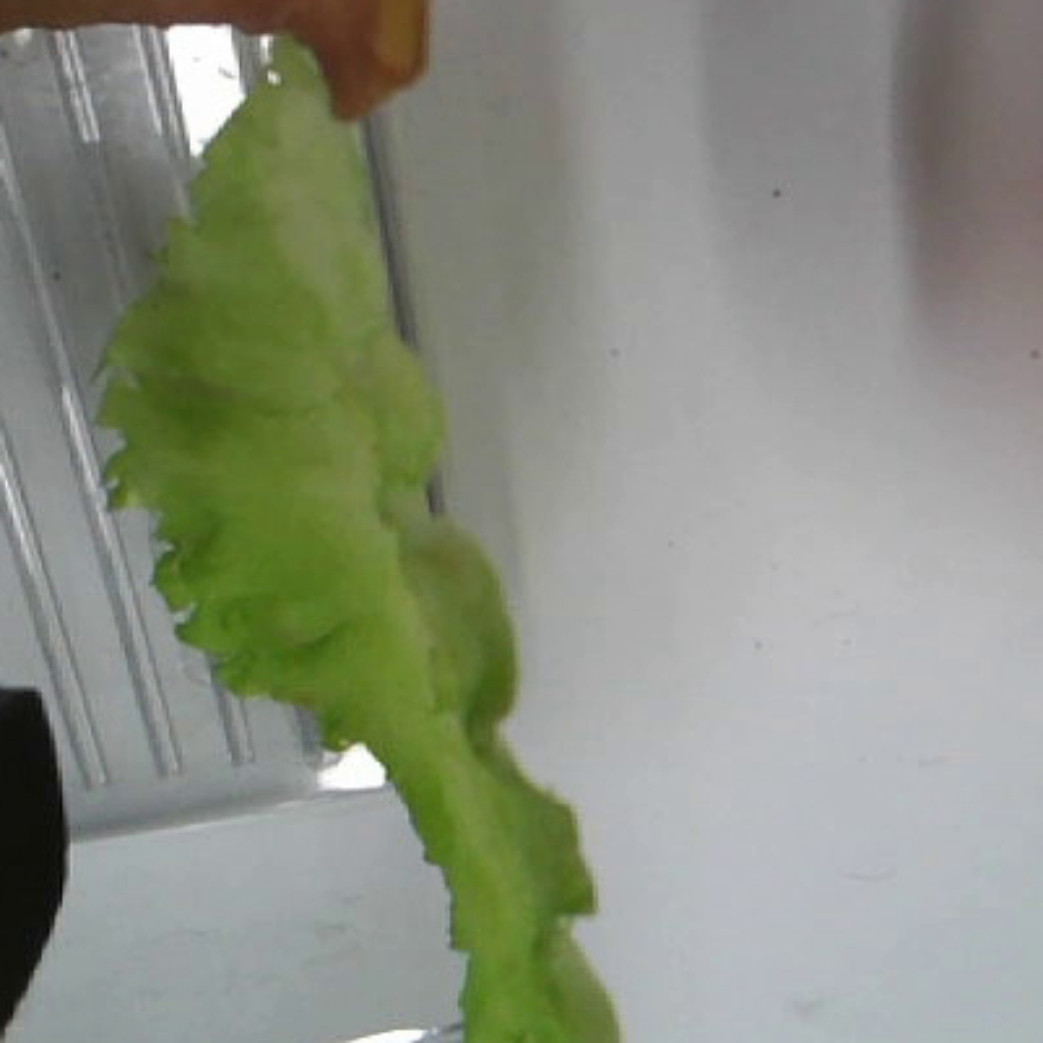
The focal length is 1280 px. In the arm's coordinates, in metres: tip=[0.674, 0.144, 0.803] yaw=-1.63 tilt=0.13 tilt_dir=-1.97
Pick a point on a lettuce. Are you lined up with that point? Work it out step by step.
Lettuce: pixel (308, 544)
Spot straight below the gripper: (494, 458)
Error right in the picture ≈ -0.027 m
Error up in the picture ≈ -0.007 m
Picture right, in the arm's axes = (cos(yaw), sin(yaw)) = (cos(-1.63), sin(-1.63)) = (-0.059, -0.998)
Picture up, in the arm's axes = (-sin(yaw), cos(yaw)) = (0.998, -0.059)
Move = error right × picture right + error up × picture up = -0.027 × (-0.059, -0.998) + (-0.007) × (0.998, -0.059) = (-0.005, 0.027) m
Goal = tip + move = (0.674, 0.144) + (-0.005, 0.027) = (0.669, 0.171) m
Distance to move = √((-0.005)² + 0.027²) = 0.027 m
Lined up (within 0.02 m)? 0.027 ≥ 0.02, so no
